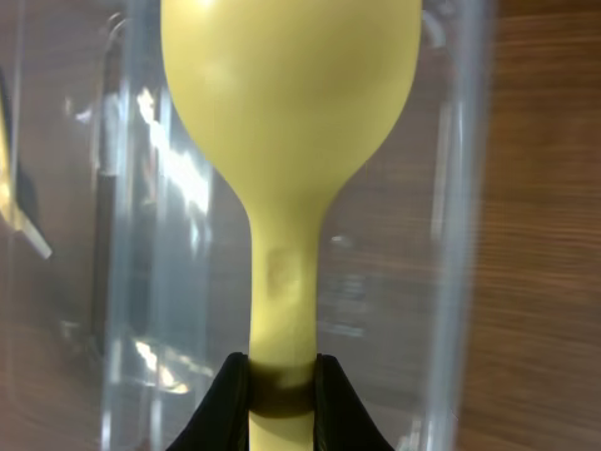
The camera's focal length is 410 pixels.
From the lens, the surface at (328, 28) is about 3.1 inches away.
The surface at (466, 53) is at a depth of 9.2 inches.
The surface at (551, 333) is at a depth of 8.9 inches.
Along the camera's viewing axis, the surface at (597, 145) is 8.5 inches out.
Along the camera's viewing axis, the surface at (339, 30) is 3.1 inches out.
